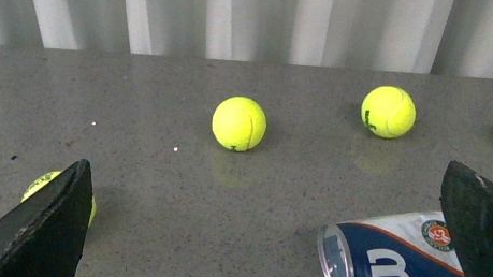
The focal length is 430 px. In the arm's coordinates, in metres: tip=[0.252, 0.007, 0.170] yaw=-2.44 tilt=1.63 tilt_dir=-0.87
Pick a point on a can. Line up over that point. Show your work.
Can: pixel (390, 265)
Going straight down, the gripper lands: below the image
Gap right in the image ≈ 0.130 m
Gap up in the image ≈ 0.159 m
Image right, in the arm's axes = (cos(yaw), sin(yaw)) = (cos(-2.44), sin(-2.44)) = (-0.764, -0.645)
Image up, in the arm's axes = (-sin(yaw), cos(yaw)) = (0.645, -0.764)
Move = gap right × image right + gap up × image up = 0.130 × (-0.764, -0.645) + 0.159 × (0.645, -0.764) = (0.003, -0.205) m
Target = tip + move = (0.252, 0.007) + (0.003, -0.205) = (0.255, -0.198) m
Distance to move = √(0.003² + (-0.205)²) = 0.205 m
Already lined up (within 0.02 m)? 0.205 ≥ 0.02, so no
